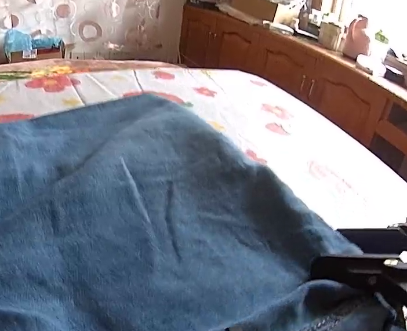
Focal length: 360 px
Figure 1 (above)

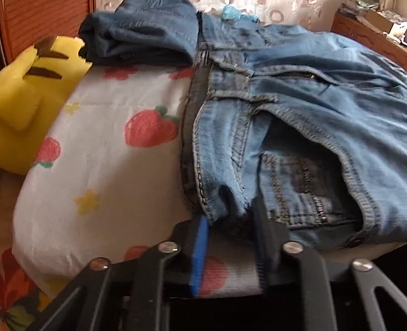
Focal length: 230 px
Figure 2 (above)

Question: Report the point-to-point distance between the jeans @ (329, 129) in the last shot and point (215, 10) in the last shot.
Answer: They're about 200.0 centimetres apart.

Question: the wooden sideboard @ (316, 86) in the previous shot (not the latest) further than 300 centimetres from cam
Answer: no

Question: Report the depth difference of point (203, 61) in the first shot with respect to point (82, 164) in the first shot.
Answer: Roughly 190.4 centimetres farther from the camera.

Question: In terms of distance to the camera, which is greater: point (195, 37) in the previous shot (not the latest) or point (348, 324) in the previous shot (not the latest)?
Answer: Point (195, 37) in the previous shot (not the latest) is farther.

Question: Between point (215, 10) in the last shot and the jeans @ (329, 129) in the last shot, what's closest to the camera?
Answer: The closer one is the jeans @ (329, 129) in the last shot.

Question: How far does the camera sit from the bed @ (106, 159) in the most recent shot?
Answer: 15.1 centimetres from the camera.

